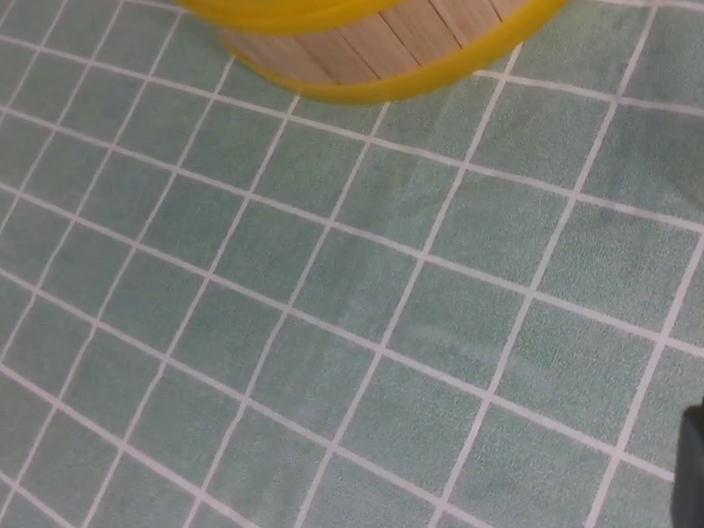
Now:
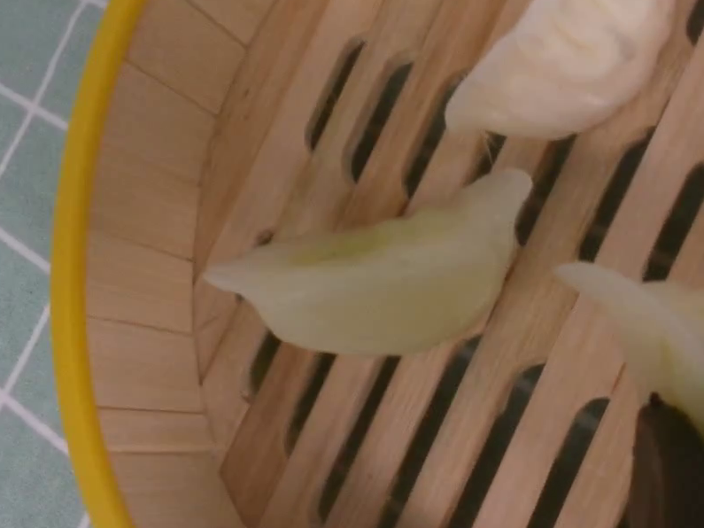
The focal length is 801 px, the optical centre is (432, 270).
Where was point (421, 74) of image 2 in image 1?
out of view
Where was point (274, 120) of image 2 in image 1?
out of view
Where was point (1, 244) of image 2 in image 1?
out of view
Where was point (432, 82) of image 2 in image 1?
out of view
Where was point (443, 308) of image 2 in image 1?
out of view
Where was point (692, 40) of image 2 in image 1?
out of view
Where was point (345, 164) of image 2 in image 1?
out of view
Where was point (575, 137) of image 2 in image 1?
out of view
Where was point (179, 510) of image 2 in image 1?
out of view
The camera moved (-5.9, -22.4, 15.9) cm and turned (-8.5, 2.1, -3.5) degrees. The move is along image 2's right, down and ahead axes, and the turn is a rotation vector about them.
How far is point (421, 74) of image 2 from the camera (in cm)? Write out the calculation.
In image 1: out of view, so can't triangulate
Depth by eye ≈ 17.8 cm
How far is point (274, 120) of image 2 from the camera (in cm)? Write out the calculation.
In image 1: out of view, so can't triangulate
Depth by eye ≈ 18.9 cm
